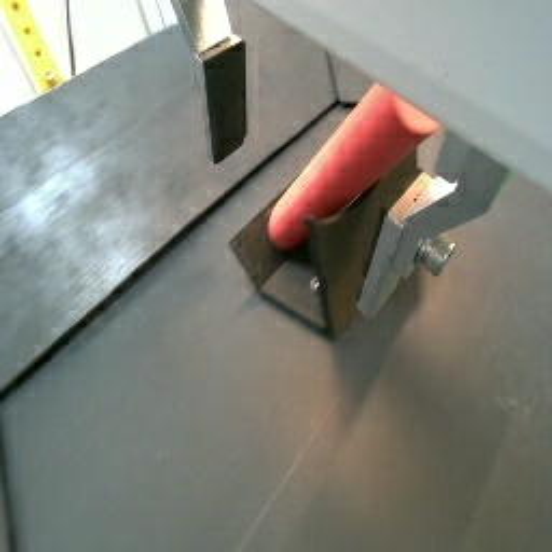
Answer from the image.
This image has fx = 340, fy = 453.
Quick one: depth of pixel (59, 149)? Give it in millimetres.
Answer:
Roughly 376 mm from the viewpoint.
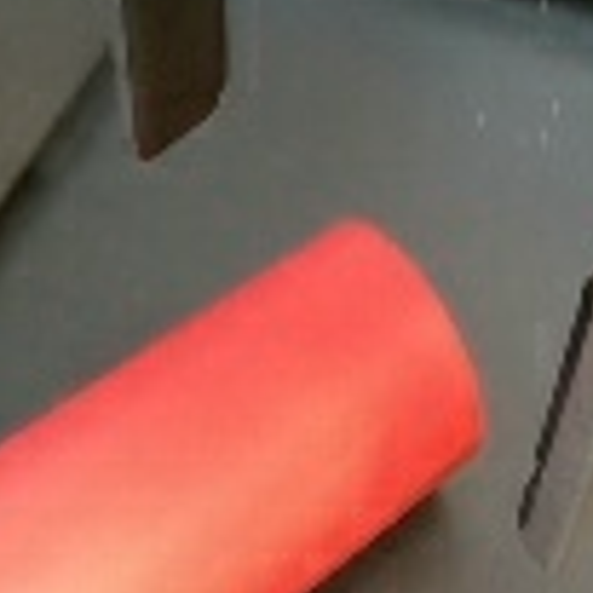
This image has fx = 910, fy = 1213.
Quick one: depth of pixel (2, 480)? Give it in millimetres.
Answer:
Roughly 157 mm from the viewpoint.
